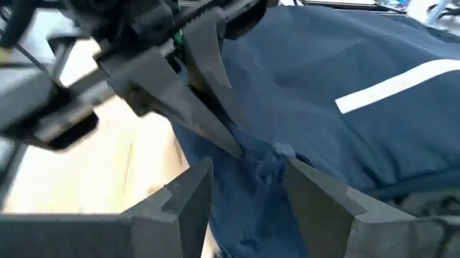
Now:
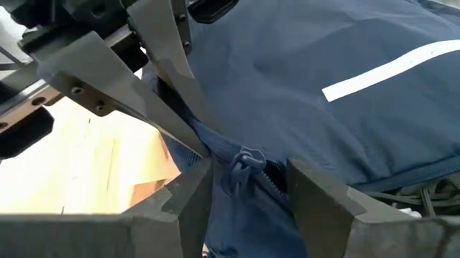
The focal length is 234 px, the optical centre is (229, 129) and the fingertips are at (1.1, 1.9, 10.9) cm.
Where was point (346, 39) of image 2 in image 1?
[357, 55]
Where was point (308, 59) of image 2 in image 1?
[322, 73]
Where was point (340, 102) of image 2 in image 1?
[352, 114]
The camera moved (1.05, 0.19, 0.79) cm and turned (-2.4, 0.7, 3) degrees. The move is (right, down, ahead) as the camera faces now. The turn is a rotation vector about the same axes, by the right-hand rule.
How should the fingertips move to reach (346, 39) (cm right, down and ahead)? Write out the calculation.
Same point in image 1: (357, 55)
Lens distortion: small
Corrected for the turn = (357, 55) rotated by (2.4, -0.7, -3) degrees = (351, 38)
Disparity in x = 351 − 346 = 5 px, too small to triangulate
Estimated depth ≈ 19.1 cm
Right of the camera ≈ 9.7 cm
Down from the camera ≈ -7.4 cm
From the fingertips = (right, down, depth) − fingertips = (9.7, -7.4, 19.1) − (1.1, 1.9, 10.9) = (8.6, -9.3, 8.2) cm
If I closed now, would that point be between the fingertips? no
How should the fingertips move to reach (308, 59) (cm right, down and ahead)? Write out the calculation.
Same point in image 1: (322, 73)
Lens distortion: small
Corrected for the turn = (322, 73) rotated by (2.4, -0.7, -3) degrees = (316, 58)
Disparity in x = 316 − 308 = 8 px, too small to triangulate
Estimated depth ≈ 18.7 cm
Right of the camera = (x − centre x) × depth ÷ focal length = (308 − 229) × 18.7 ÷ 234 = 6.3 cm
Down from the camera = (y − centre y) × depth ÷ focal length = (59 − 129) × 18.7 ÷ 234 = -5.6 cm
From the fingertips = (right, down, depth) − fingertips = (6.3, -5.6, 18.7) − (1.1, 1.9, 10.9) = (5.2, -7.5, 7.8) cm
If I closed now, would that point be between the fingertips? no
